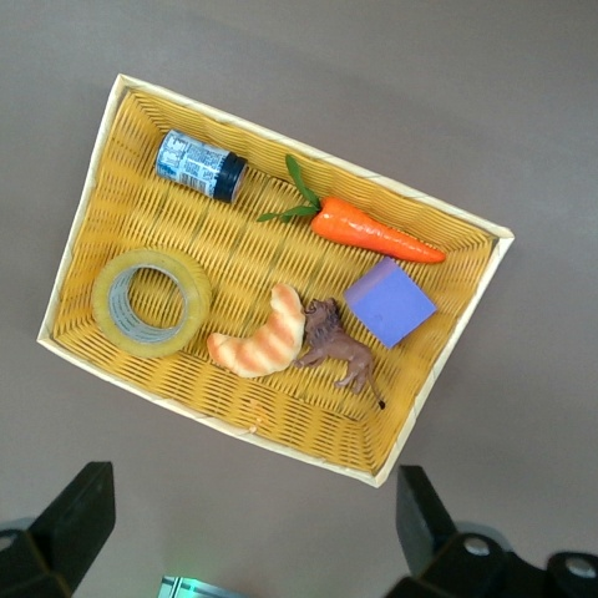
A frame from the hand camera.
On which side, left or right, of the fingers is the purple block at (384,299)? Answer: From what I can see, right.
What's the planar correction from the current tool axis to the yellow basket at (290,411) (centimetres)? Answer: Go 1.3 cm right and 10.3 cm down.
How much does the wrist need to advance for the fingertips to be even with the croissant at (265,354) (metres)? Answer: Still 0.339 m.
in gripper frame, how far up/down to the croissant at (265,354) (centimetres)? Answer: You'd move 3.5 cm down.
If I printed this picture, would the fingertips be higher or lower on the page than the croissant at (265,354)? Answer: The fingertips are lower in the picture.
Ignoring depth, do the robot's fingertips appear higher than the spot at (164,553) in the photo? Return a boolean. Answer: True.
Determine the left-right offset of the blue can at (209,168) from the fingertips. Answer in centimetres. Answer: 6.4 cm left, more or less.
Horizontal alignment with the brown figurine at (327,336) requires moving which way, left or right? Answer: Going by the photo, right.
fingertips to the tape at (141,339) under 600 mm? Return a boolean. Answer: true
